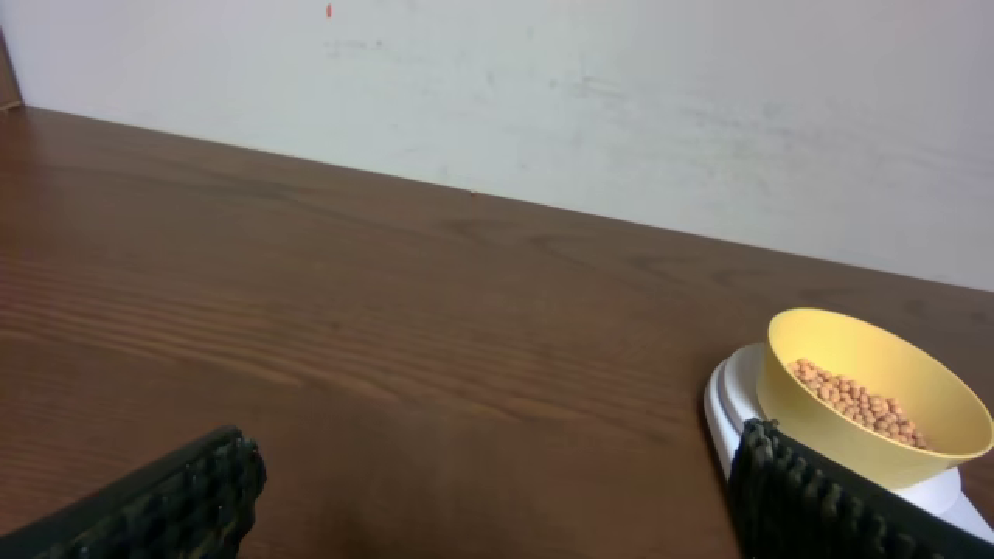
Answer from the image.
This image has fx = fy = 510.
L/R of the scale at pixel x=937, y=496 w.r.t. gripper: right
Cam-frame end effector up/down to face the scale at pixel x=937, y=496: down
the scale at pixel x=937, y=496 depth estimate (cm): 27.9
